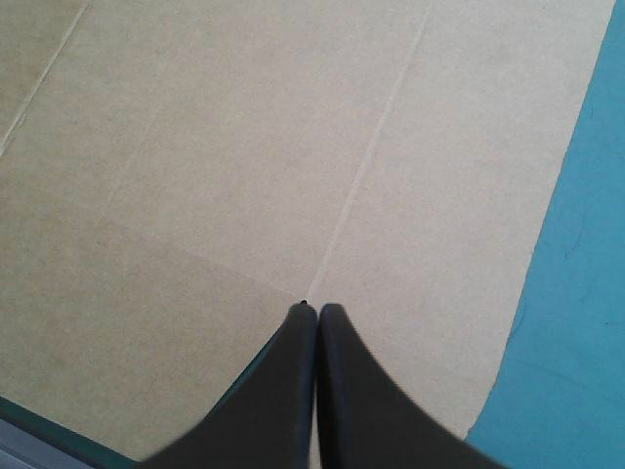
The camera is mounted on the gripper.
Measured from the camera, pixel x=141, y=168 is 26.7 cm away.
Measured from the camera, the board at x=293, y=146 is 27.0 cm away.
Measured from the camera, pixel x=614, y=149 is 26.7 cm away.
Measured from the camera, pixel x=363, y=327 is 24.8 cm away.
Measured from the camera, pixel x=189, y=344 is 24.6 cm away.
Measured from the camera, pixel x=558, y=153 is 26.7 cm away.
